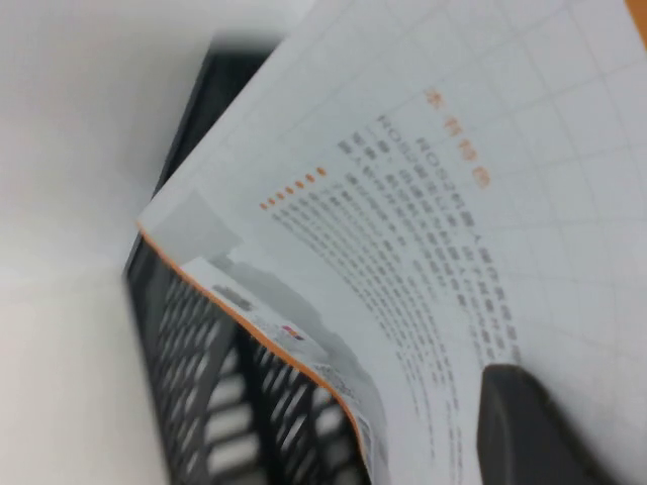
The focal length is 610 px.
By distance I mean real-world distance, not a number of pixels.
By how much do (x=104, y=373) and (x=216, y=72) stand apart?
290mm

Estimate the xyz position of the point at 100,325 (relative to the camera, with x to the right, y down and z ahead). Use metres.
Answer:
(-0.182, 0.063, 0.512)

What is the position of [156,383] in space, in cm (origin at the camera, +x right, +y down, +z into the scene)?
(-12.9, 10.5, 48.4)

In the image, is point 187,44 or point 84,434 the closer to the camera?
point 187,44

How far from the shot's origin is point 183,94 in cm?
33.8

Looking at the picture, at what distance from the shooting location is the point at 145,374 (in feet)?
1.672

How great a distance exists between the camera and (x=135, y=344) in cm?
51.8

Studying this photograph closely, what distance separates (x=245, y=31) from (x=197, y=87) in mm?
41

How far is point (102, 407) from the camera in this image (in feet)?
1.595

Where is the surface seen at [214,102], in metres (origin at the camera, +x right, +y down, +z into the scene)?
(-0.055, -0.077, 0.319)

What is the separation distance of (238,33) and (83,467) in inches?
13.44

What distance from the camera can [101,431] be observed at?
0.479 m

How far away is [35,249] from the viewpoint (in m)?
0.439

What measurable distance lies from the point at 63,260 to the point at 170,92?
20.8cm

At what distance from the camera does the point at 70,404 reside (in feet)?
1.565

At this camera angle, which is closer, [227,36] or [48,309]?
[227,36]

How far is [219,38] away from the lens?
30.8 cm

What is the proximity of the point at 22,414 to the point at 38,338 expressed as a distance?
0.194ft

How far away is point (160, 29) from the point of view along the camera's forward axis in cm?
28.6

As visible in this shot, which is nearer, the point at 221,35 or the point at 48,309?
the point at 221,35

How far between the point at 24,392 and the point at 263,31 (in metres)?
0.330
